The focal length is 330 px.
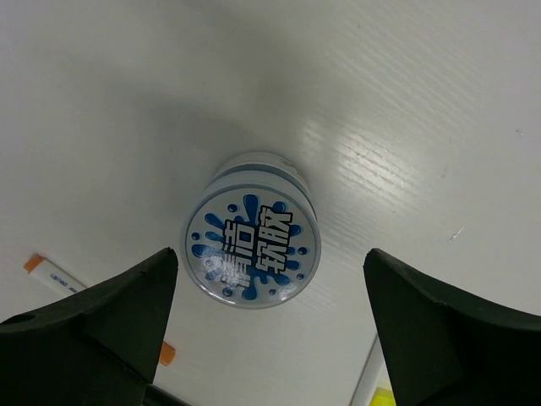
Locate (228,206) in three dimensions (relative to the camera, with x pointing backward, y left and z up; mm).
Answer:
(-143, 21, 0)

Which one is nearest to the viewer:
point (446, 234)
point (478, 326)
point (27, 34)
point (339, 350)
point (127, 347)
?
point (478, 326)

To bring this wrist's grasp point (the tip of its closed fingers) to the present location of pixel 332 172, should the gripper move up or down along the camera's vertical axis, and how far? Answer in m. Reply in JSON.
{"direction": "up", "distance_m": 0.043}

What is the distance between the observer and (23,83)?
0.191m

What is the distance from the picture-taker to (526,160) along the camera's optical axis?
0.205 meters

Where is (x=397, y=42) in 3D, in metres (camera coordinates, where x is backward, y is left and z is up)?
(-0.183, -0.067, 0.091)

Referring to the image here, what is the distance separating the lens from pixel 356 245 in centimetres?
22.5

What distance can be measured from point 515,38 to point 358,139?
0.099 m

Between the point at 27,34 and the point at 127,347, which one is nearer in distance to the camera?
the point at 127,347

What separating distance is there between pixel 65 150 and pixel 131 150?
0.135ft

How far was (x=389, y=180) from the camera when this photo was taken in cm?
21.0

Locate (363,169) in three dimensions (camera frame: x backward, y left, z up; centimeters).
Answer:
(-20.8, -5.4, 2.3)

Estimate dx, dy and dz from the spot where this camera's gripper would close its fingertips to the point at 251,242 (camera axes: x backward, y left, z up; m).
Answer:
(0.000, 0.008, 0.006)

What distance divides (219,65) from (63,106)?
0.316 feet

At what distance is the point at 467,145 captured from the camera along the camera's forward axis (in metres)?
0.202

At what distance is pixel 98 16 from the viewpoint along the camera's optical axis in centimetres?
17.9

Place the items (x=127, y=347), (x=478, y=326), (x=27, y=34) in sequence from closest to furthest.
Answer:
(x=478, y=326) < (x=127, y=347) < (x=27, y=34)

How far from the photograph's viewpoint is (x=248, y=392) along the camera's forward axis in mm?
270

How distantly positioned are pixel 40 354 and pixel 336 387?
25.7 centimetres

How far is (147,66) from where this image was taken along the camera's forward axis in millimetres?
187

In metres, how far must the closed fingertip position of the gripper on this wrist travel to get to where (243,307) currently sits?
0.031

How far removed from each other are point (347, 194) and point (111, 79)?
0.513 feet

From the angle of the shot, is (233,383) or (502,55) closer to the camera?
(502,55)

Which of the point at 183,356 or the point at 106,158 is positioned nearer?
the point at 106,158

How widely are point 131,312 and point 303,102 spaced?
145 mm

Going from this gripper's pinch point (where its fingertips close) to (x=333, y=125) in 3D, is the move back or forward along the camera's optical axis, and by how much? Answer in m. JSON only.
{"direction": "forward", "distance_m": 0.050}

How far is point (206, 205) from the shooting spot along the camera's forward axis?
14.3 cm
